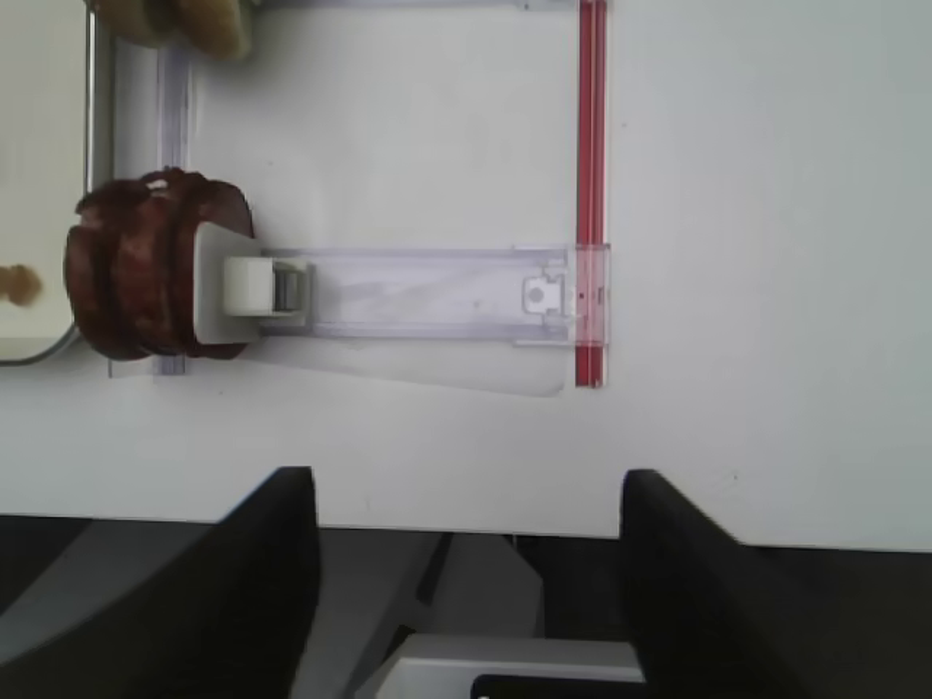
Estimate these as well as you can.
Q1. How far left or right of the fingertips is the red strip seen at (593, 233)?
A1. 4.8 cm right

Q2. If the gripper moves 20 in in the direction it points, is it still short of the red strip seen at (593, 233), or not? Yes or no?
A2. no

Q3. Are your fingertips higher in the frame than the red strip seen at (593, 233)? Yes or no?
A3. no

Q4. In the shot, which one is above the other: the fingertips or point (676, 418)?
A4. point (676, 418)

